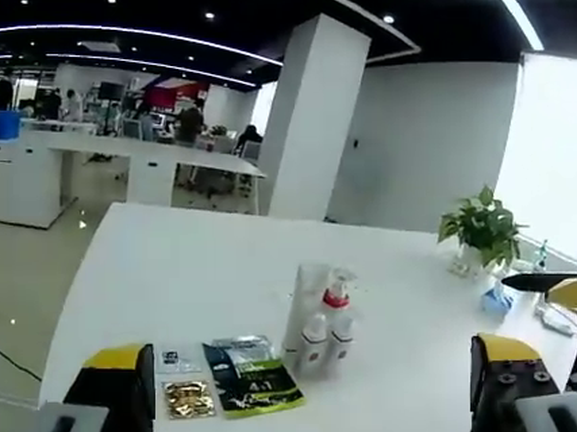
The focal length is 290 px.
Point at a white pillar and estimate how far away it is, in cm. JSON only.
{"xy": [324, 58], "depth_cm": 257.8}
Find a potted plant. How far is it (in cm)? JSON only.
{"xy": [487, 230], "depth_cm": 96.3}
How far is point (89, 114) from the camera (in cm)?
381.0
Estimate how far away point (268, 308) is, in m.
0.557
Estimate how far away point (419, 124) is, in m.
2.939
